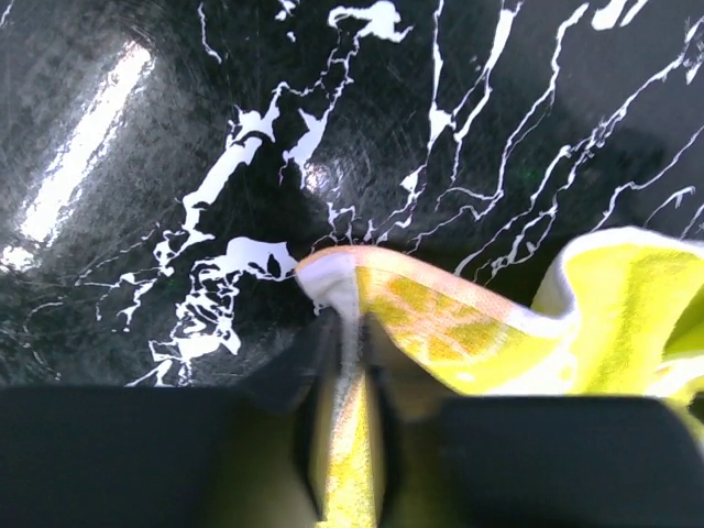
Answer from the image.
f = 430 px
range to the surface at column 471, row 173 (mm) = 145
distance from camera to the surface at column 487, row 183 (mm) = 149
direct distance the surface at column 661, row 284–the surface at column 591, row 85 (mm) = 87
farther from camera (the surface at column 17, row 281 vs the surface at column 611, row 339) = surface at column 611, row 339
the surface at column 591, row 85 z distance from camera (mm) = 145
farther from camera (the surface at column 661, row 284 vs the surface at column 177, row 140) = surface at column 661, row 284
